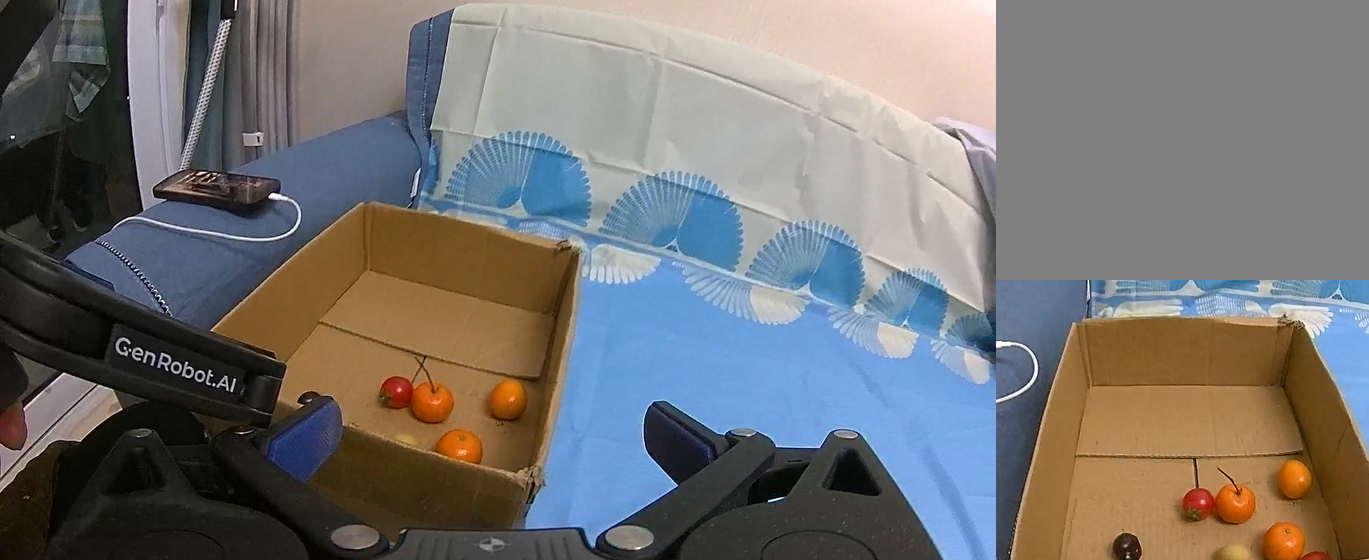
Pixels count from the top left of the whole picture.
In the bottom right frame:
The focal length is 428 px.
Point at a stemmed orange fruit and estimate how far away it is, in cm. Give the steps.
Pixel: (1234, 504)
Opposite edges: (1216, 495), (1256, 498)
Apparent span = sqrt((1256 - 1216)**2 + (498 - 495)**2) = 40 px
Actual span ~ 3.9 cm
Depth = focal length * actual span / apparent span = 428 * 3.9 / 40 = 41.7 cm
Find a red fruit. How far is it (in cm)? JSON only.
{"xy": [1198, 504], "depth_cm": 40.6}
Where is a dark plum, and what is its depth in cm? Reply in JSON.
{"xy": [1127, 548], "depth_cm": 37.6}
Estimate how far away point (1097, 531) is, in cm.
41.7
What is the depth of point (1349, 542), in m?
0.355
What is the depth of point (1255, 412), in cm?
52.7
